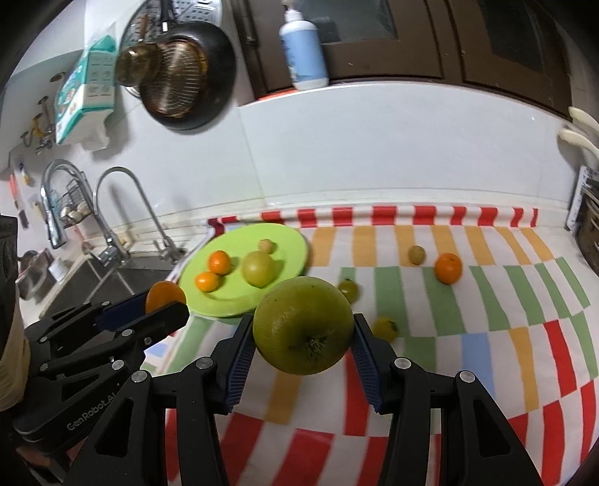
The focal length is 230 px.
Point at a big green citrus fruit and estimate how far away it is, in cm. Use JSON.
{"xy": [303, 325], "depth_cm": 9.5}
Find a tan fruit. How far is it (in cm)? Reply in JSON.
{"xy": [416, 254], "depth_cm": 29.8}
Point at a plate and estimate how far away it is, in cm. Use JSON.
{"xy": [296, 243], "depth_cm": 37.3}
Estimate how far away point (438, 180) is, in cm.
33.9
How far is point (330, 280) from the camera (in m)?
0.319
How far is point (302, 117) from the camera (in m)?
0.326
